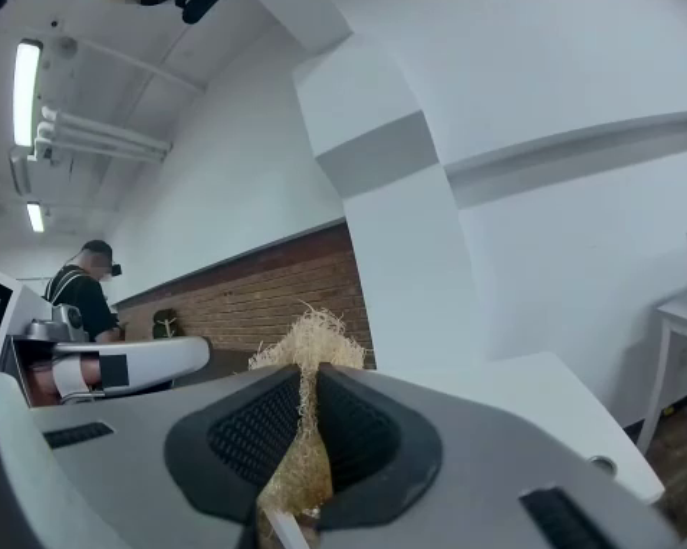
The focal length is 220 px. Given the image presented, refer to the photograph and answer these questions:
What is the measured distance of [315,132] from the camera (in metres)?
0.716

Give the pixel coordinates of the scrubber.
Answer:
(303, 361)

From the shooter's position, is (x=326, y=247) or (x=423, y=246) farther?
(x=326, y=247)

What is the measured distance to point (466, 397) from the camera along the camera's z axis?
52.4 cm

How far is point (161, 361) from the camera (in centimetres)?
10.1

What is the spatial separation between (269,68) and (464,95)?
122.8cm

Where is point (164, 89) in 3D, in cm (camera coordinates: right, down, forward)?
(-155.3, -166.0, 114.8)

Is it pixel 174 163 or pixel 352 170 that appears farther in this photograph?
pixel 174 163

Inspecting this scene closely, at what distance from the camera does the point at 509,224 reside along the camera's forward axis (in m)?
0.776

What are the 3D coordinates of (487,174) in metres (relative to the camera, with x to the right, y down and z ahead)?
(0.611, -0.397, 0.786)

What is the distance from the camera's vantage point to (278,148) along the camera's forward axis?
3.385 feet

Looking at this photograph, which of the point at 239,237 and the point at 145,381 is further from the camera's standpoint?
the point at 239,237

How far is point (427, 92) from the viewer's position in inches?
27.84

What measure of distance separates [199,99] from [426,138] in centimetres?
204.8

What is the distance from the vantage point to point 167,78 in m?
1.035

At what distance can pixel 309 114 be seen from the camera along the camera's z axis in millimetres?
720

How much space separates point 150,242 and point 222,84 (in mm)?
1736

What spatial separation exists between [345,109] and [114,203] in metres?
4.054
